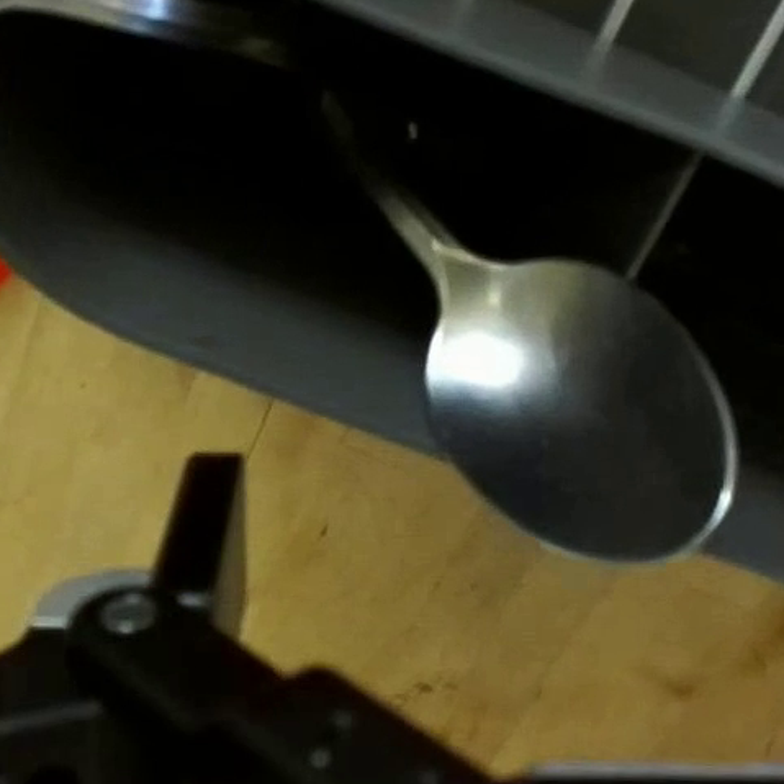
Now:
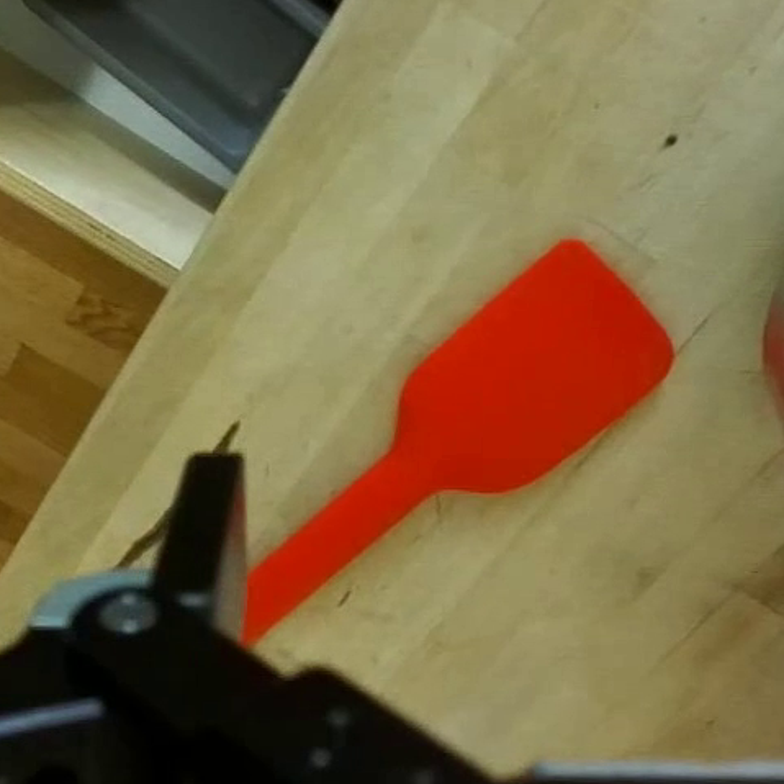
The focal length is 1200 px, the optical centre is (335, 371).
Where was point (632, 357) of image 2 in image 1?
hidden
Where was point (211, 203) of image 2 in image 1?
out of view
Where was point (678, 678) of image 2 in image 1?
[267, 484]
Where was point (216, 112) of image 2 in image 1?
out of view
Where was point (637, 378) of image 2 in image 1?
hidden
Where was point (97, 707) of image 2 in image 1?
on the gripper
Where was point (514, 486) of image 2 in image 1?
out of view
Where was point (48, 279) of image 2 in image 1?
out of view
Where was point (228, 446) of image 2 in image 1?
out of view
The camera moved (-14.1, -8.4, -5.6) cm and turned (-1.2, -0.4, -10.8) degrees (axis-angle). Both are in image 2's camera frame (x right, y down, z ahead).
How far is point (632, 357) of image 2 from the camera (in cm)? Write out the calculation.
Same point in image 1: hidden, so can't triangulate
Depth by eye ≈ 35.5 cm
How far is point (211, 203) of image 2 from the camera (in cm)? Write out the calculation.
Same point in image 1: out of view, so can't triangulate
Depth by eye ≈ 53.4 cm
